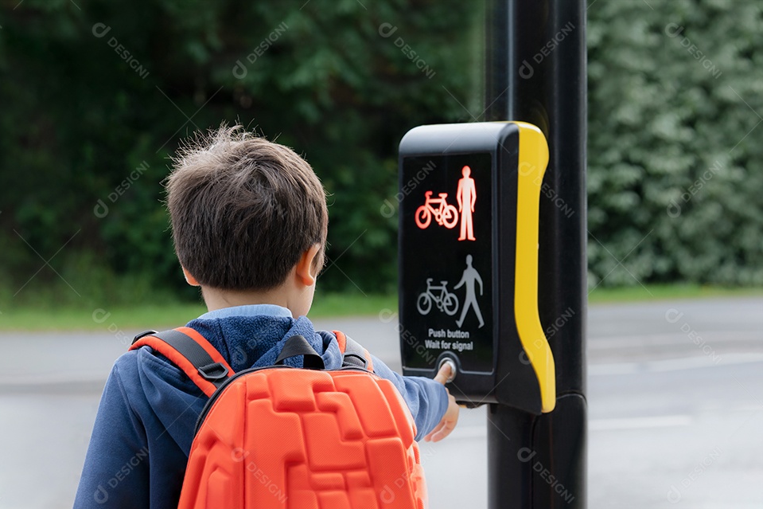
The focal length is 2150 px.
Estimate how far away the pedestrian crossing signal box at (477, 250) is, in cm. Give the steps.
Endpoints: (470, 123), (479, 404)
Physical size ≈ 33.1 cm
Size in the image = √((479 − 470)² + (404 − 123)²) = 281 px
Distance = focal length × physical size ÷ size in the image = 2150 × 33.1 ÷ 281 = 253.3 cm
